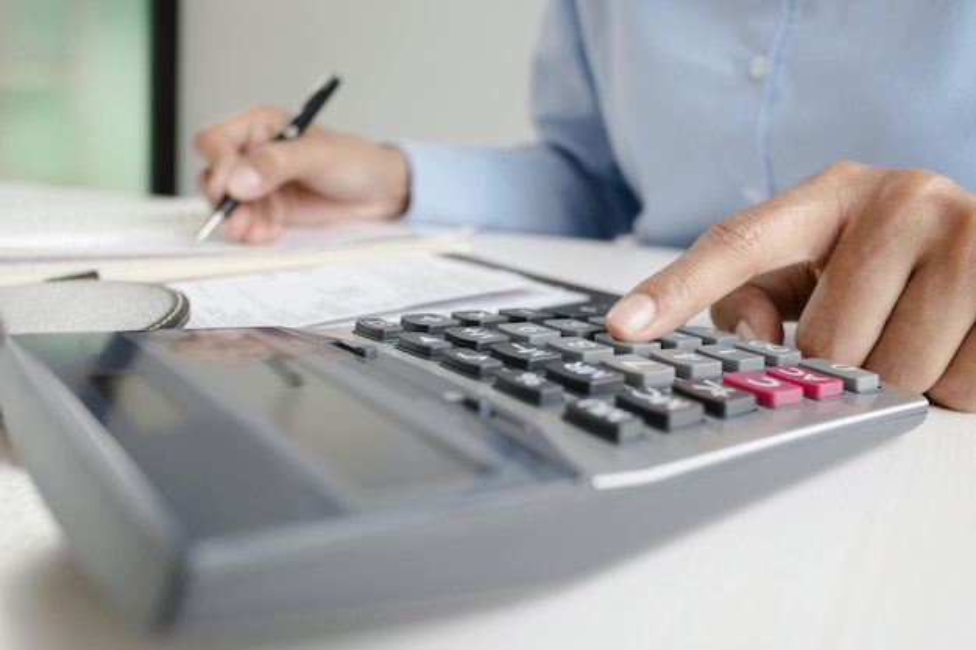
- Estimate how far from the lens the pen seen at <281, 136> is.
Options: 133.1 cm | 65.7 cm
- 65.7 cm
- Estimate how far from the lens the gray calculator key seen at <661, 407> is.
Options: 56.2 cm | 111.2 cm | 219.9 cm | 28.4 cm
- 28.4 cm
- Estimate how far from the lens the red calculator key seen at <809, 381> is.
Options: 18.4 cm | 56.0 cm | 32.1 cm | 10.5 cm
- 32.1 cm
